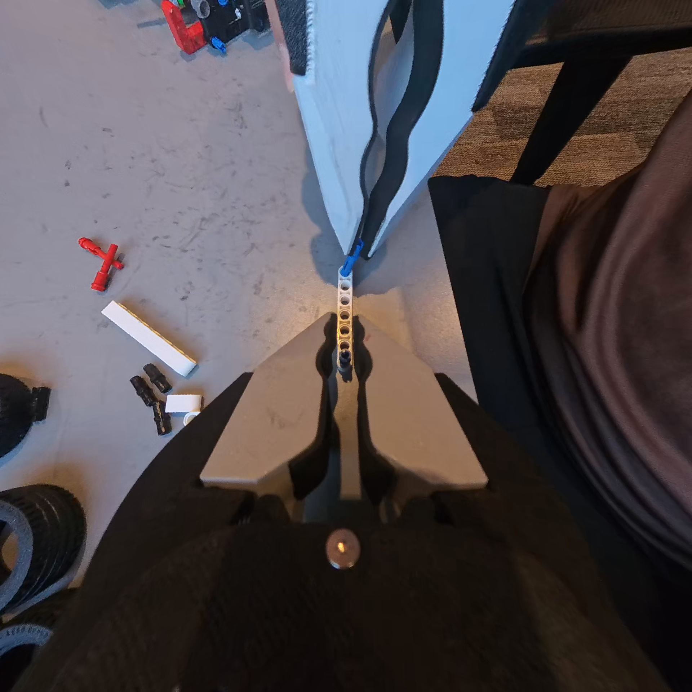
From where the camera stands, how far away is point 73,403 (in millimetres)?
141

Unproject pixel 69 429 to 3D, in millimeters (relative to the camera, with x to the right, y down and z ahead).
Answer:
(-131, 39, 138)

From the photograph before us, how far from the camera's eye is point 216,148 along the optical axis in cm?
17.8

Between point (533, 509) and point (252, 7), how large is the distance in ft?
0.956

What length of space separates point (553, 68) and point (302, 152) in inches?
62.44

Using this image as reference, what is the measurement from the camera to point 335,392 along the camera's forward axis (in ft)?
0.479

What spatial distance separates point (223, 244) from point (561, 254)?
242mm

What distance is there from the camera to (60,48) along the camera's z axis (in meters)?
0.193

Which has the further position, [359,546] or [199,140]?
[199,140]

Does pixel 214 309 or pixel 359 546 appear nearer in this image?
pixel 359 546

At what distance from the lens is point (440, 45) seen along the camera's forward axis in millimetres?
87

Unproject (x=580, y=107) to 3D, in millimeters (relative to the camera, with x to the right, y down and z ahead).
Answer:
(233, -237, 288)

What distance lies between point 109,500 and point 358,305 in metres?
0.148

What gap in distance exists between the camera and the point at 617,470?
193 millimetres

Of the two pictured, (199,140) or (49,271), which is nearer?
(49,271)

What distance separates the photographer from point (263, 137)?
0.596 ft

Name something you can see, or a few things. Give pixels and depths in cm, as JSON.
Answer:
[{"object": "bench", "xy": [187, 150], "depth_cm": 17.7}, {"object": "black pin", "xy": [344, 357], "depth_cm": 13.9}, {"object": "white holed beam", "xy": [344, 299], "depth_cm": 15.1}]

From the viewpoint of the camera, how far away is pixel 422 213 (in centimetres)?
17.2
